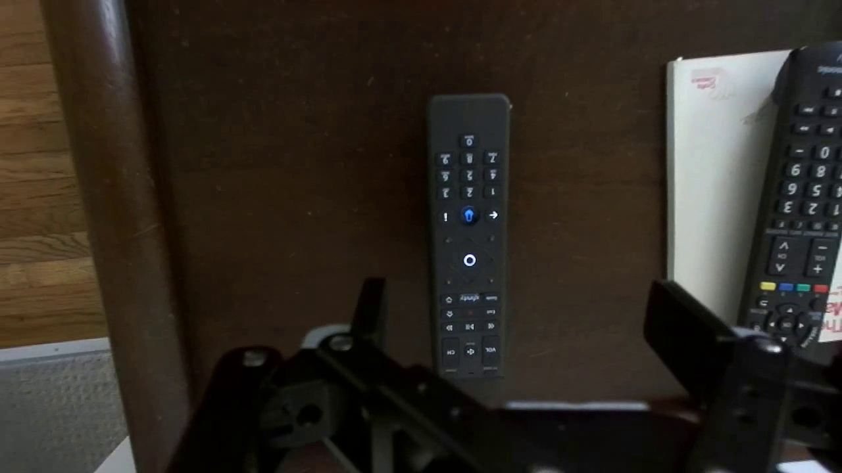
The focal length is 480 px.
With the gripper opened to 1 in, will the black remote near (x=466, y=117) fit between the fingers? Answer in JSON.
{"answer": false}
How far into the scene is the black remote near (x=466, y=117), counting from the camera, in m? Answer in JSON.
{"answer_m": 0.26}
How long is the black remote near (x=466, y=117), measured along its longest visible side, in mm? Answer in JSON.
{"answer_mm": 168}
